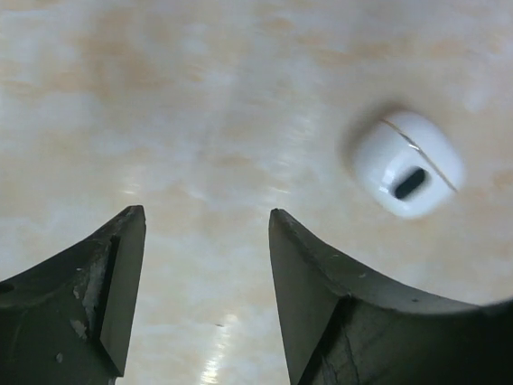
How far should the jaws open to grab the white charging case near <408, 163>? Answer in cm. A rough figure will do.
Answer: 5 centimetres
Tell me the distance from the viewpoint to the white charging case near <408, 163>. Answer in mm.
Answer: 186 millimetres
